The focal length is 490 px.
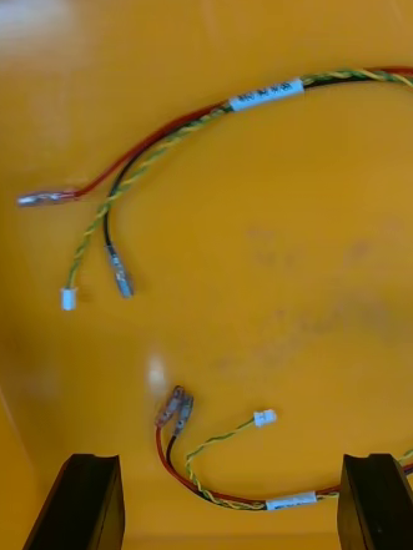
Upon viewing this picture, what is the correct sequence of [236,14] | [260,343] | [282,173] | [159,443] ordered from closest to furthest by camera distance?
[236,14]
[282,173]
[260,343]
[159,443]

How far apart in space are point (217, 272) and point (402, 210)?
71 mm

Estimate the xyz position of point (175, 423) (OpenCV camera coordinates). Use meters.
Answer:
(-0.014, 0.066, 0.226)

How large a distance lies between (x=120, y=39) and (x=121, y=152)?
1.47 inches

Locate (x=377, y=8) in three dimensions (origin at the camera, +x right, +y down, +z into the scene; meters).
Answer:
(0.052, -0.081, 0.139)

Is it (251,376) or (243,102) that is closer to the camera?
(243,102)

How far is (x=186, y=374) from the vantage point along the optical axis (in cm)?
21.4

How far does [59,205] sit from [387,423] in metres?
0.163

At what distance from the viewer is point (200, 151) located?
0.167m

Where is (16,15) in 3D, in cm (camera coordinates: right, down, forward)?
(-6.1, -8.4, 15.4)

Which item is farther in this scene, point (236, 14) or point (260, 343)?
point (260, 343)

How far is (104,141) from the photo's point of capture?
0.170 metres

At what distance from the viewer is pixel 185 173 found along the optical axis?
0.563ft

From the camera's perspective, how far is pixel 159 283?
7.64 inches

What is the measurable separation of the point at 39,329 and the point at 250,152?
11.7cm

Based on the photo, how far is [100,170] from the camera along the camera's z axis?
0.175m

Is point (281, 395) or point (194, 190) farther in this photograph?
point (281, 395)

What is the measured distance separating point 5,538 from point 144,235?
0.156 meters

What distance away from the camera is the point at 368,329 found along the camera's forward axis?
19.3 cm

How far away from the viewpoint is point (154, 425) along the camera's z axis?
231 millimetres

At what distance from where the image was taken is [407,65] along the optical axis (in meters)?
0.146

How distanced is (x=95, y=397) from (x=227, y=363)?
0.063m

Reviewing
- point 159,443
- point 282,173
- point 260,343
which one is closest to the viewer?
point 282,173
